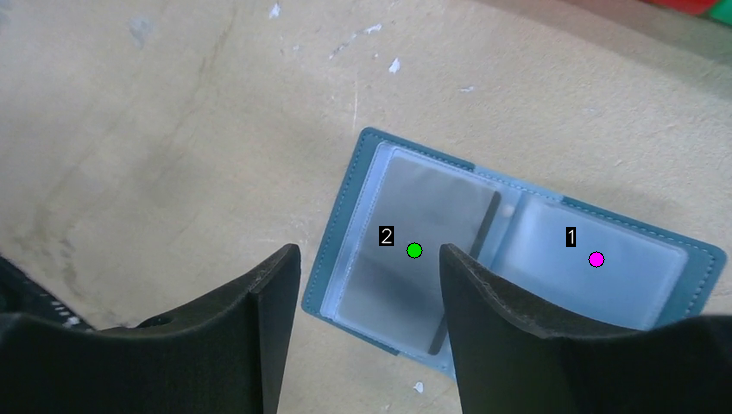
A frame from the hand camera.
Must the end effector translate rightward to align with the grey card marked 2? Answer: Yes
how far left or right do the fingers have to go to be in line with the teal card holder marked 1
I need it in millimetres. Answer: 104 millimeters to the right
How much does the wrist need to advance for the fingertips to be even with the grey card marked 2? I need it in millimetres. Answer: About 22 millimeters
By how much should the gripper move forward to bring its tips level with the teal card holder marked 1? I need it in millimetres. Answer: About 8 millimeters
